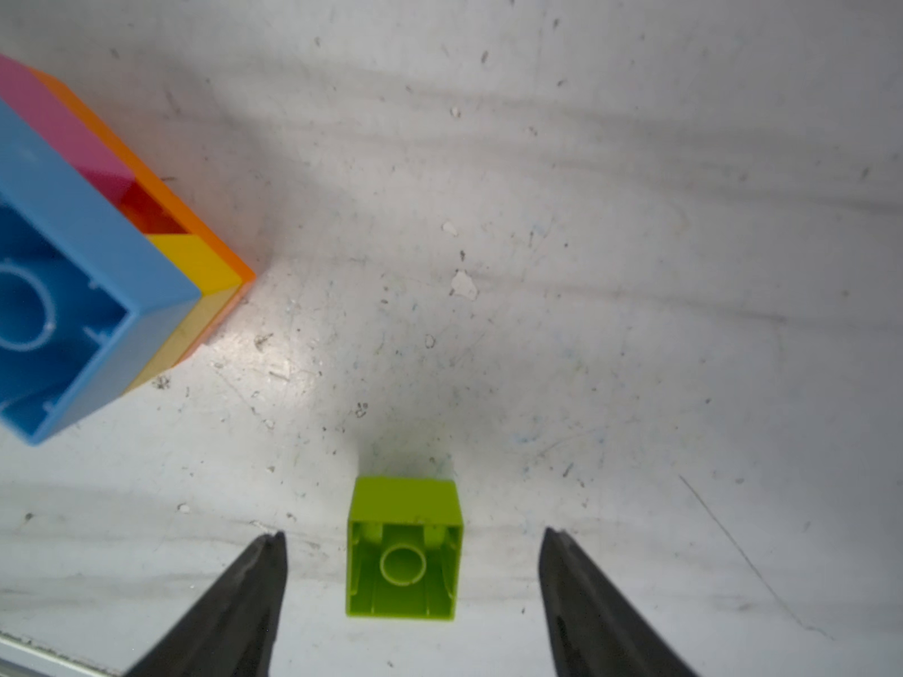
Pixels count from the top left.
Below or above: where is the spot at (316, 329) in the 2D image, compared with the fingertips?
The spot at (316, 329) appears above the fingertips in the 2D image.

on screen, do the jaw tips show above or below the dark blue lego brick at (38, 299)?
In the 2D image, the jaw tips are below the dark blue lego brick at (38, 299).

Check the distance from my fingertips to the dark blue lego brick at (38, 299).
The dark blue lego brick at (38, 299) is 9.3 cm away.

